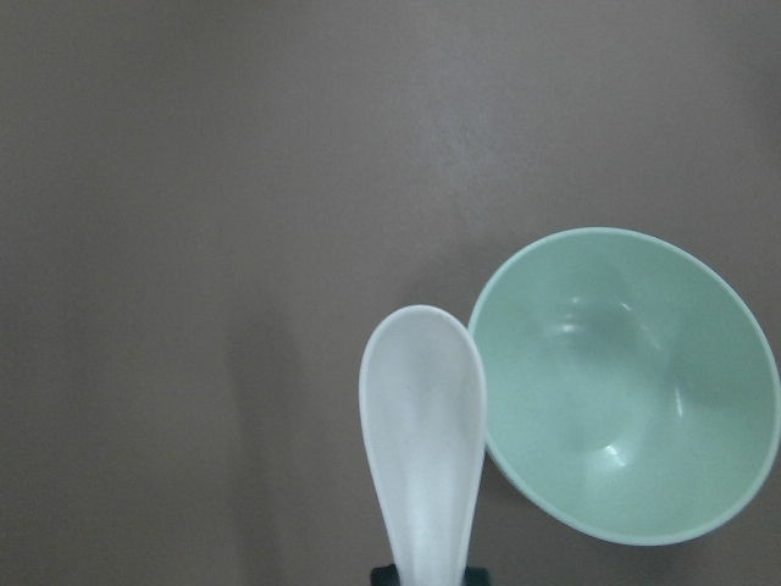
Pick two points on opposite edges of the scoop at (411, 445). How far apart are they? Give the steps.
Physical size ≈ 3.6 cm
Endpoints: (365, 445), (483, 445)
Size in pixels = 483 − 365 = 118 px
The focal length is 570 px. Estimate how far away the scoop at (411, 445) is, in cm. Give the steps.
Distance from the camera = focal length × physical size / size in pixels = 570 × 3.6 / 118 = 17.4 cm
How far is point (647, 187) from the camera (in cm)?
34.0
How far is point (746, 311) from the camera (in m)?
0.252
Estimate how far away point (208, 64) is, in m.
0.352
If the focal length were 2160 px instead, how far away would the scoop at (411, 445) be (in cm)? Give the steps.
Distance from the camera = focal length × physical size / size in pixels = 2160 × 3.6 / 118 = 65.9 cm
